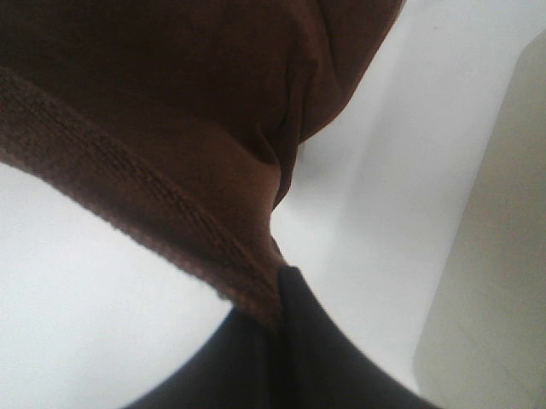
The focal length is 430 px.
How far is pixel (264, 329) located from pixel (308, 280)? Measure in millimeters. The real-world distance between pixel (264, 329) and pixel (308, 280) is approximately 274 millimeters.
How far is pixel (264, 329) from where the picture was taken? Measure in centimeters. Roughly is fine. From the lens, pixel (264, 329) is about 9 centimeters away.
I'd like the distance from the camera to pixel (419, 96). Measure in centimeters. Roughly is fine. The distance from the camera to pixel (419, 96) is 35 centimeters.
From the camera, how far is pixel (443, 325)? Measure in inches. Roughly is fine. The distance from the camera to pixel (443, 325) is 13 inches.
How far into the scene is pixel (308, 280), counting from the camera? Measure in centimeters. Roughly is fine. Pixel (308, 280) sits 35 centimeters from the camera.
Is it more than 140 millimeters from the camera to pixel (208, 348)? no
